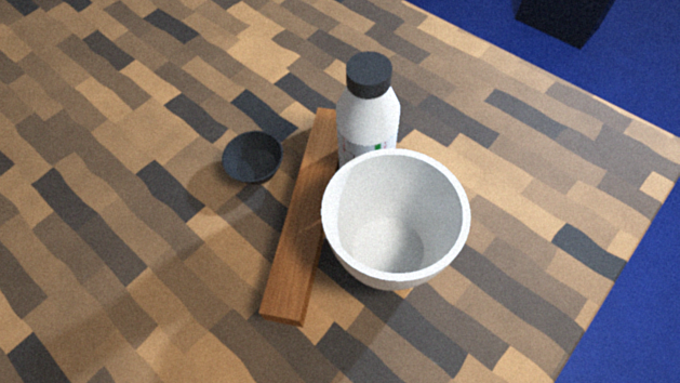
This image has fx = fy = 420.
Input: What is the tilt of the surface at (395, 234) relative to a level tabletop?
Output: 0°.
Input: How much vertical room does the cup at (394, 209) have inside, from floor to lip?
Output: 7.2 cm.
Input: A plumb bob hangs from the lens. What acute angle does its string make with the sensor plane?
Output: 60°.
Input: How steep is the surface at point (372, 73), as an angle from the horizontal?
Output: 0°.
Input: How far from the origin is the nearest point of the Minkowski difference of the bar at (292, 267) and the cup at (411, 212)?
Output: 1.4 cm.
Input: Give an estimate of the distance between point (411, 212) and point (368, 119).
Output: 9.7 cm.
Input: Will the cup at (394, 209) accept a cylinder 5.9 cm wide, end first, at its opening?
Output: Yes.
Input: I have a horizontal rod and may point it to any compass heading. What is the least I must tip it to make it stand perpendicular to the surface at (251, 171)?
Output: 90°.
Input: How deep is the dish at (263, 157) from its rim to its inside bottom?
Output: 1.7 cm.
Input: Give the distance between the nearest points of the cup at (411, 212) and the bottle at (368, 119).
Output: 0.5 cm.
